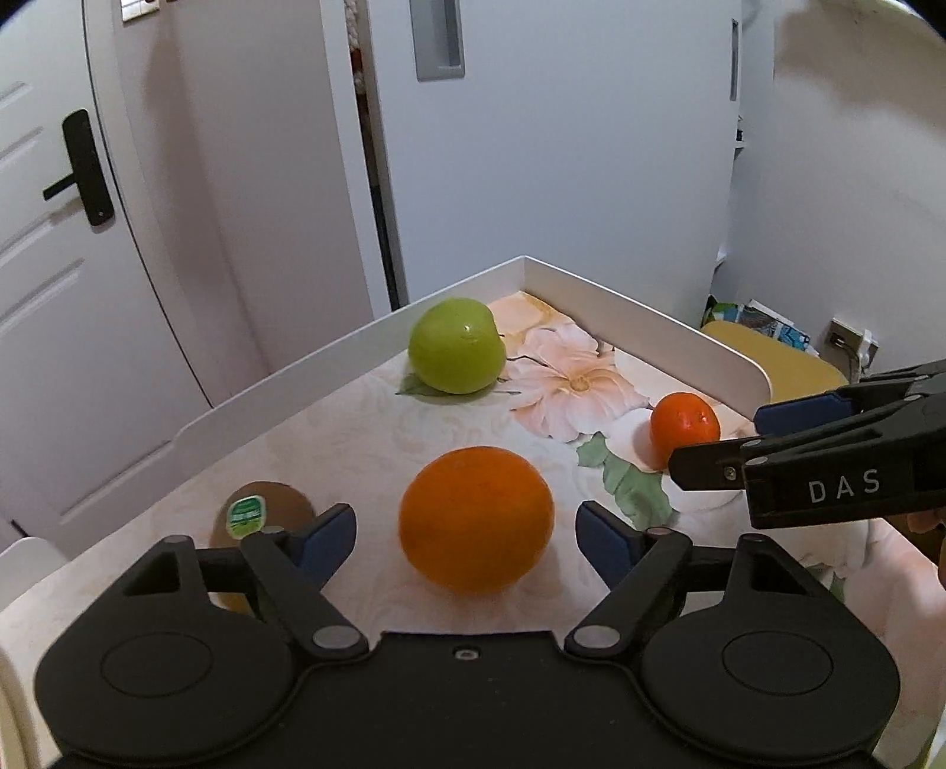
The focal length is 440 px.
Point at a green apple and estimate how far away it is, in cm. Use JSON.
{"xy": [454, 351], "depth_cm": 23.5}
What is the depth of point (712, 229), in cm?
80.3
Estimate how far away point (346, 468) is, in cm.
22.7
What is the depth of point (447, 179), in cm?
32.1
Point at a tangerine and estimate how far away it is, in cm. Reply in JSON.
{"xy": [478, 513], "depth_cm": 15.0}
